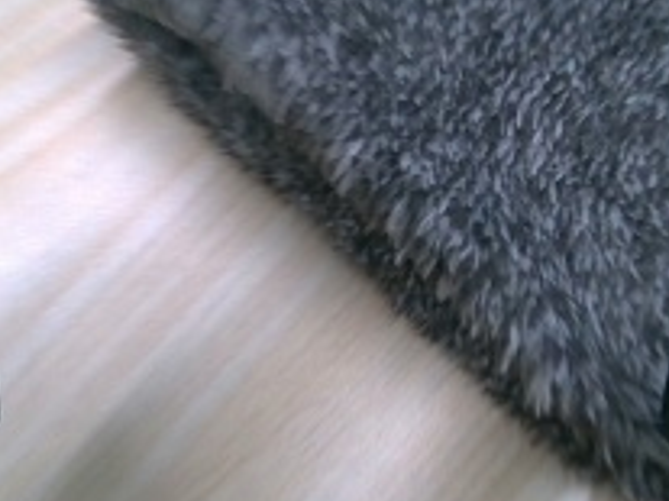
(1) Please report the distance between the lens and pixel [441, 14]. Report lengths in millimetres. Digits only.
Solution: 132
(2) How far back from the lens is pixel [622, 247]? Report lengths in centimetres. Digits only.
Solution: 12.2
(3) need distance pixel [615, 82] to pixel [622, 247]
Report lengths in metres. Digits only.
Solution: 0.032
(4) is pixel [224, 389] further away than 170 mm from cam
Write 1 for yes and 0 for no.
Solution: 0
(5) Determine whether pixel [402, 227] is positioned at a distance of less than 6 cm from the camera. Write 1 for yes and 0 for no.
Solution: 0
